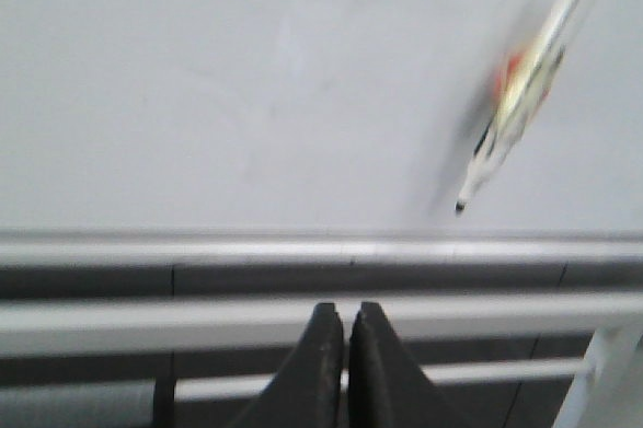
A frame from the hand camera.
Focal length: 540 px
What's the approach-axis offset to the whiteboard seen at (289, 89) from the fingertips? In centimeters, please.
14.9
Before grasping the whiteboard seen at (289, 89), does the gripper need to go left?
yes
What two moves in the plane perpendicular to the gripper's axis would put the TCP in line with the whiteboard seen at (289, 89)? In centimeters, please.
left 2.5, then up 2.8
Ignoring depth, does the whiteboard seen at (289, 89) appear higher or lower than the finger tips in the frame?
higher
